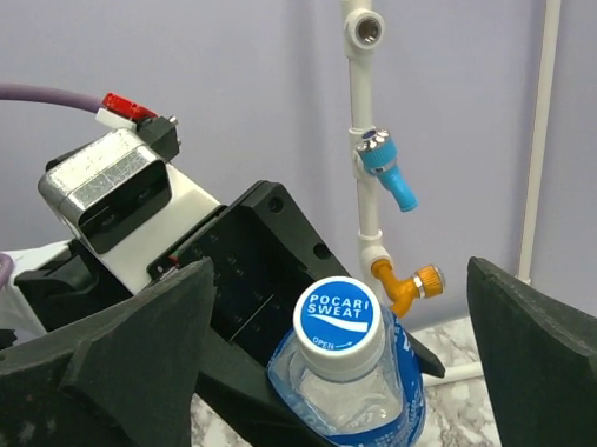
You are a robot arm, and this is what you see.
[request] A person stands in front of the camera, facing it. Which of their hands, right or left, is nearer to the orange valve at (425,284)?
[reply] left
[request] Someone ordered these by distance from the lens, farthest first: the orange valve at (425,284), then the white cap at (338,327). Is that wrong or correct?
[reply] correct
